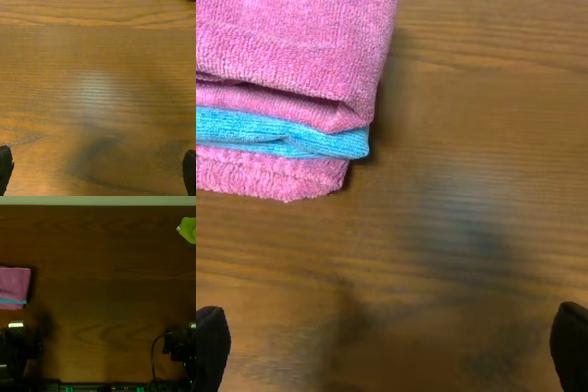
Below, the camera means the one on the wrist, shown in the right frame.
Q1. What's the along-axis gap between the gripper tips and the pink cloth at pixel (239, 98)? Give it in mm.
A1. About 120mm.

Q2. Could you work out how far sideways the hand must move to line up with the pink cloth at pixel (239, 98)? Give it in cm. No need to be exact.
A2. 8cm left, roughly.

